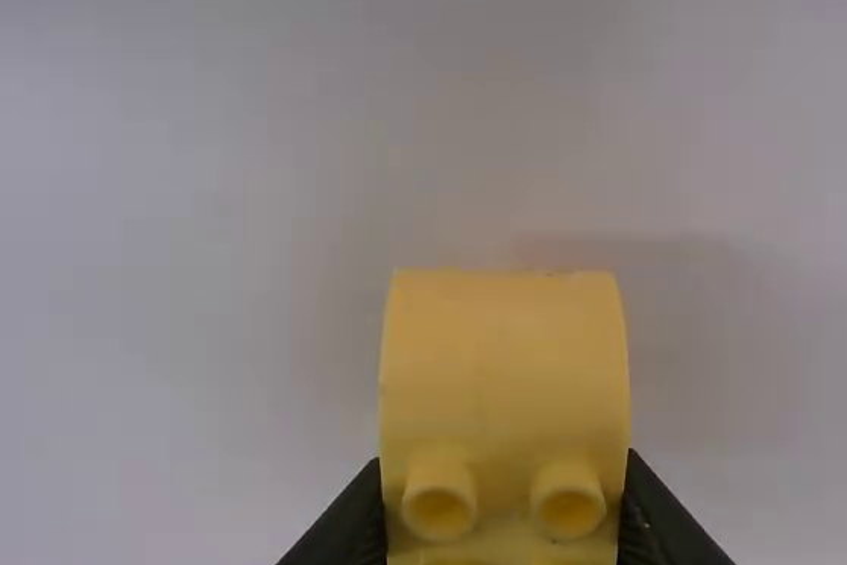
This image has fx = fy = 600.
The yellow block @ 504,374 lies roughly 2.5 centimeters from the fingertips.
